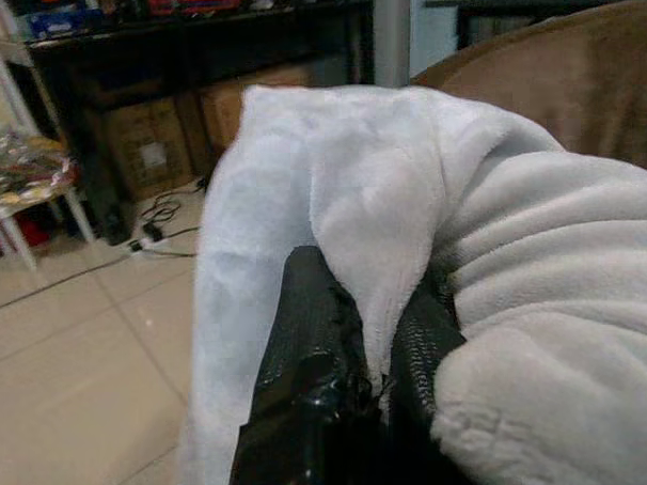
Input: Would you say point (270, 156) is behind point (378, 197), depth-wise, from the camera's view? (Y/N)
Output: Y
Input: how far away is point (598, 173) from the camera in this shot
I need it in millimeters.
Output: 90
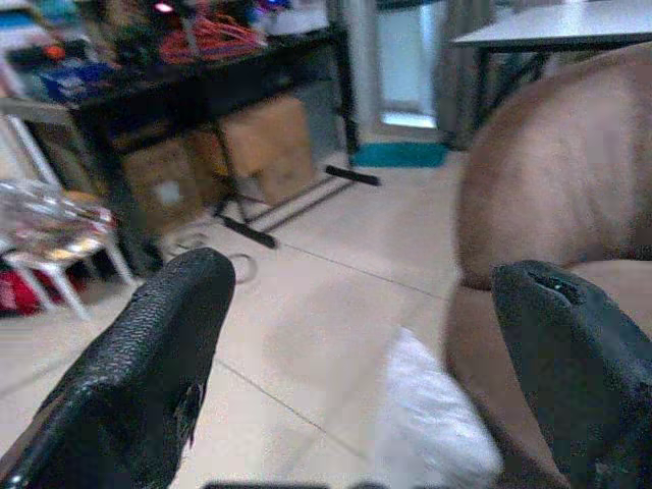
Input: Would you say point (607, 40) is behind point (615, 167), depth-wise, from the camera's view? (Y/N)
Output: Y
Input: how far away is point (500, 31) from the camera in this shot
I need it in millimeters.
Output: 1089
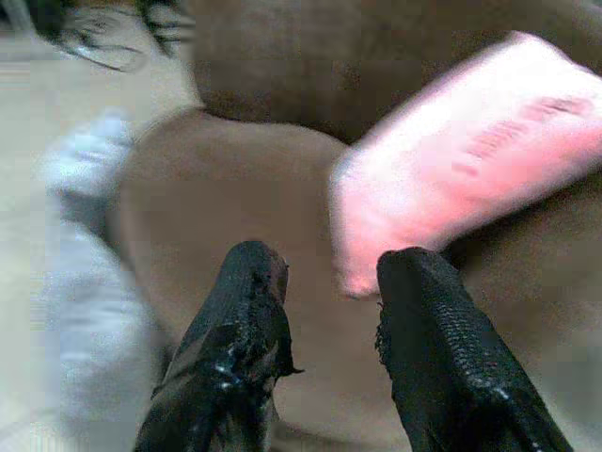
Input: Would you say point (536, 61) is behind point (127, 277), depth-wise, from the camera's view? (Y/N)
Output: N
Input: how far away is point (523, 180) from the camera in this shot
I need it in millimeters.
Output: 422
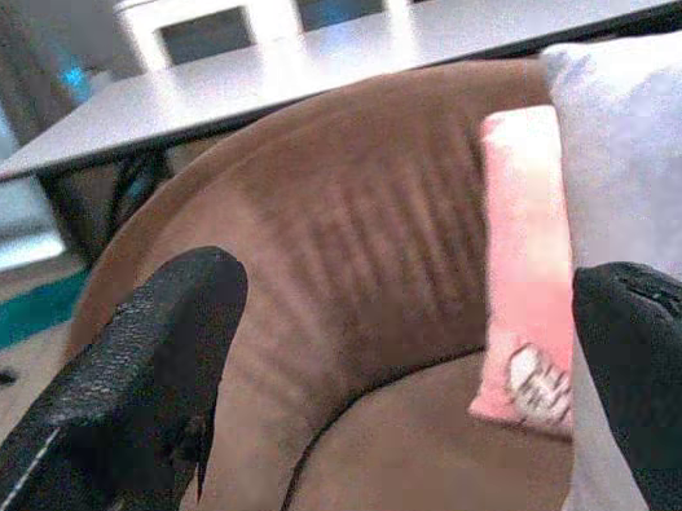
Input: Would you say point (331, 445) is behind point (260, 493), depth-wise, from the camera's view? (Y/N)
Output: Y
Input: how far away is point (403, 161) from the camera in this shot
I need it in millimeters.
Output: 613
